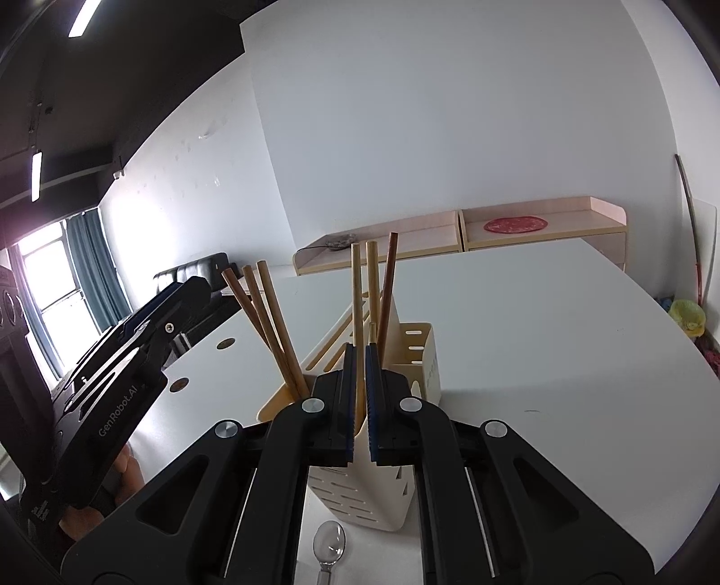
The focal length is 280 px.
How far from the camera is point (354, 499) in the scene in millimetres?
154

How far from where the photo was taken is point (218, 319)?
181.2 centimetres

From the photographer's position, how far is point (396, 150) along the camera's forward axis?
1295 mm

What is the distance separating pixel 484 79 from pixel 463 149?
40.9 cm

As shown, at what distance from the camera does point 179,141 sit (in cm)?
195.5

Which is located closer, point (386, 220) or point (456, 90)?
point (456, 90)

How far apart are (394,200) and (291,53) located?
44.83 inches

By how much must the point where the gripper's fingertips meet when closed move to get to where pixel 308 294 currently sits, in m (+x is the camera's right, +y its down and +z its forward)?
(-0.150, -0.003, 0.719)

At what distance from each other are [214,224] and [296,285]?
1.65 metres

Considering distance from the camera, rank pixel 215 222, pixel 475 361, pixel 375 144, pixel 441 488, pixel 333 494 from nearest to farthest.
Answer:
pixel 441 488
pixel 333 494
pixel 475 361
pixel 375 144
pixel 215 222

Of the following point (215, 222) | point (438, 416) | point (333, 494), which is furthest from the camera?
point (215, 222)

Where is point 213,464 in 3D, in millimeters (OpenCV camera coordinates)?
(-38, 47, 54)

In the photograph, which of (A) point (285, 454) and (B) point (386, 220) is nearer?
(A) point (285, 454)

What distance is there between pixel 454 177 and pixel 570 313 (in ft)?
3.43

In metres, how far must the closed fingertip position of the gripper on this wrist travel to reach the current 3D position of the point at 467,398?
0.26

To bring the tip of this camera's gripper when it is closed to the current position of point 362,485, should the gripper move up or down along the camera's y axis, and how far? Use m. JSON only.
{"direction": "down", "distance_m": 0.091}

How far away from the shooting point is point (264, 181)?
183.2 cm

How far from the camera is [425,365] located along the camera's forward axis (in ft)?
0.84

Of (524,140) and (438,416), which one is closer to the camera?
(438,416)

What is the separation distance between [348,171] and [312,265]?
56.9 centimetres

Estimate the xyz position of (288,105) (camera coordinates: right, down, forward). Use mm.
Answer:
(-407, -1061, 1364)

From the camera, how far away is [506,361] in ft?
1.17

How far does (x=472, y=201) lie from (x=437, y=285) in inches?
32.57

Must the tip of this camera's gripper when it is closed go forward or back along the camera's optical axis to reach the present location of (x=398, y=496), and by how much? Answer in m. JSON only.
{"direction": "forward", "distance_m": 0.050}

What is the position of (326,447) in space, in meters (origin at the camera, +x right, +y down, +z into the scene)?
(-0.009, 0.047, 0.069)

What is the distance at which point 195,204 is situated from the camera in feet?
7.05

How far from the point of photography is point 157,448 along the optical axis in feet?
1.05
